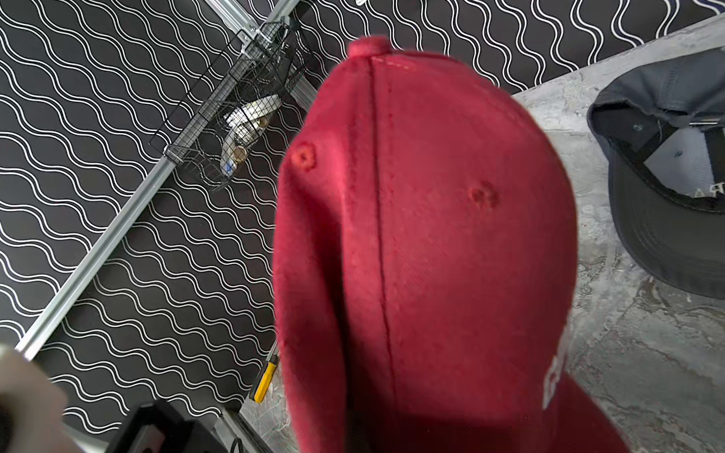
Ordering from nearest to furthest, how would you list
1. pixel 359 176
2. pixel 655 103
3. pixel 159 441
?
pixel 359 176 → pixel 159 441 → pixel 655 103

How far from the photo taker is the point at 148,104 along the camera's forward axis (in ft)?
2.21

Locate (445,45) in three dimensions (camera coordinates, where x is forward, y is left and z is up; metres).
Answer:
(0.660, -0.153, 0.318)

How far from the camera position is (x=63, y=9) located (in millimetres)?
593

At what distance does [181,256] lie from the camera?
2.277ft

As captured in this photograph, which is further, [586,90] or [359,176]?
[586,90]

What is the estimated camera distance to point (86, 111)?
23.75 inches

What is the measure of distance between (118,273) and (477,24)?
0.79 meters

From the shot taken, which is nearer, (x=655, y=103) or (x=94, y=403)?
(x=655, y=103)

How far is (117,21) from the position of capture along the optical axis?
65.0 centimetres

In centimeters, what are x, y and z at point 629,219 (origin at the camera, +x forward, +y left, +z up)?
(33.1, -24.8, 0.5)

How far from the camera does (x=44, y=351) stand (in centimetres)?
53.5

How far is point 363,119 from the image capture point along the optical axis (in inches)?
3.02

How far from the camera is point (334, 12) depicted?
2.323 ft

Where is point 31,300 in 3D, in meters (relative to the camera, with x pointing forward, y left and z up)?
(0.529, 0.573, -0.120)

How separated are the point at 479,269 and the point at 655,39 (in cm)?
63.1

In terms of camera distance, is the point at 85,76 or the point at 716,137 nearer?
the point at 716,137

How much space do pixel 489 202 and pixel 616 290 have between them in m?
0.36

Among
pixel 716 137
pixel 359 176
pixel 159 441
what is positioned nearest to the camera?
pixel 359 176

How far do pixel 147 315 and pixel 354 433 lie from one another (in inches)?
28.63

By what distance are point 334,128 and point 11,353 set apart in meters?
0.10

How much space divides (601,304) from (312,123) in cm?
38.3

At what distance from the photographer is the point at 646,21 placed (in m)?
0.51
